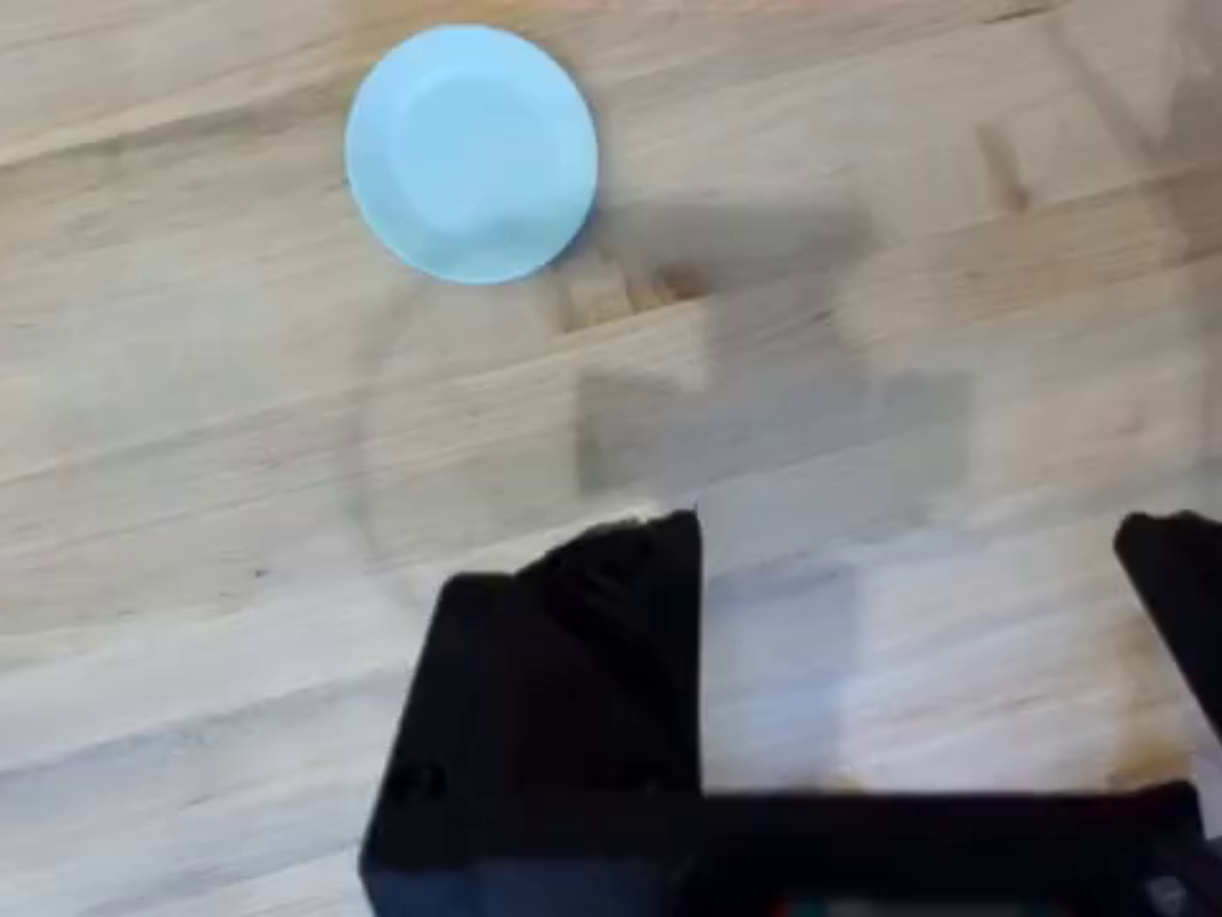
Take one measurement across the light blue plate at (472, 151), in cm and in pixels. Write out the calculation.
Actual size ≈ 11.6 cm
Opposite edges: (344, 155), (599, 155)
Apparent size = 599 - 344 = 255 px
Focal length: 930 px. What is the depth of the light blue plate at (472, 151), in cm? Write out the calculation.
Distance from the camera = focal length × actual size / apparent size = 930 × 11.6 / 255 = 42.3 cm
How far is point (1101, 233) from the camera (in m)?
0.460
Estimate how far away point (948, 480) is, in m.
0.475
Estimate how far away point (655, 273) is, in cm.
45.0
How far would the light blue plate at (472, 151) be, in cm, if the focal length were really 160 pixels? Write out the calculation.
Distance from the camera = focal length × actual size / apparent size = 160 × 11.6 / 255 = 7.3 cm
